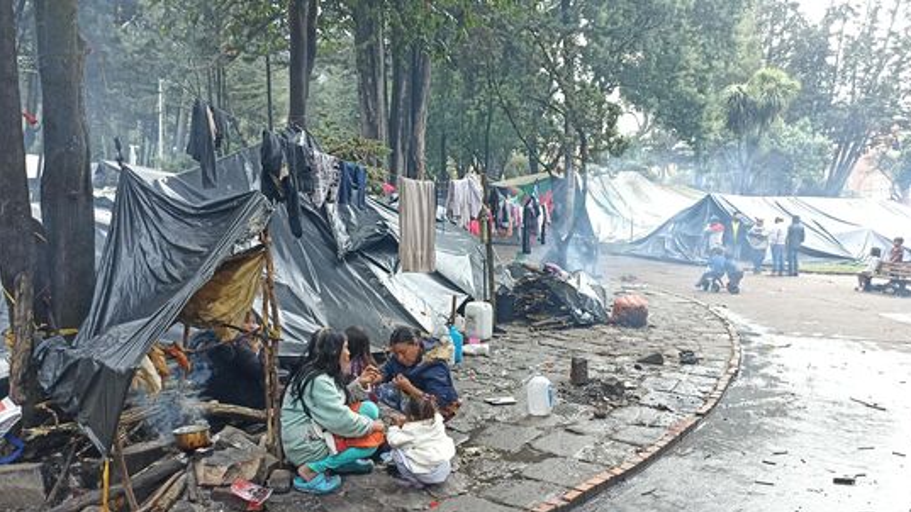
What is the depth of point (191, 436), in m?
5.176
